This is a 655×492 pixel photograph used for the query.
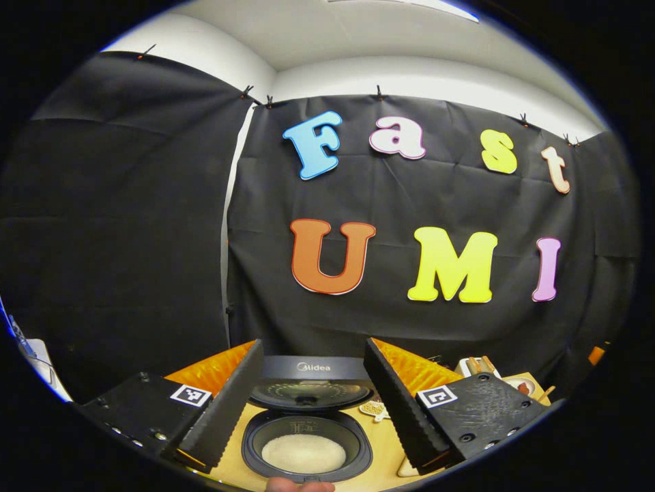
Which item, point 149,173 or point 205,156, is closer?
point 149,173

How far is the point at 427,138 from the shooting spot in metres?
0.721

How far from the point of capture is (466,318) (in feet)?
2.074

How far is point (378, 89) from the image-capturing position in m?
0.749

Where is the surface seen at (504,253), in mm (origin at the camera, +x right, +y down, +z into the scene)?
(662, 30, 613)

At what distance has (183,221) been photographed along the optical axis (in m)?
0.653

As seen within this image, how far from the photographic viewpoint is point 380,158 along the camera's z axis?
2.531 ft

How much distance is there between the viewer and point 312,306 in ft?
2.584

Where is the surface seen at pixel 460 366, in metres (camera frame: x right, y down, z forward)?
(0.409, 0.415, 0.474)

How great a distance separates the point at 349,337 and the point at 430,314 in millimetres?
308

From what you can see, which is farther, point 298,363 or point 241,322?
point 241,322

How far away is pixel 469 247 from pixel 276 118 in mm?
1048

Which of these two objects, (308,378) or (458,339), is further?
(458,339)

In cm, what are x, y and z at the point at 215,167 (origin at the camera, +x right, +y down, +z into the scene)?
(-44.9, -36.2, 73.9)

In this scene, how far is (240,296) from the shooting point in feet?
2.824

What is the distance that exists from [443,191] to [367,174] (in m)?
0.300

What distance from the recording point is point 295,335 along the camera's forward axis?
30.34 inches

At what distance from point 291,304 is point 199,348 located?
474 millimetres

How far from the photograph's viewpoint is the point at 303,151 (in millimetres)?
836

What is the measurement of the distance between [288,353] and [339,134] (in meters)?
1.050

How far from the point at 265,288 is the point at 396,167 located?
737 millimetres

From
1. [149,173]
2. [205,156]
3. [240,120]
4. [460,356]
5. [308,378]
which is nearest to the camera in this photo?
[308,378]

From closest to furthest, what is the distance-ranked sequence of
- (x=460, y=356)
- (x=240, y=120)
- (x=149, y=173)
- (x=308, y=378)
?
(x=308, y=378), (x=149, y=173), (x=460, y=356), (x=240, y=120)
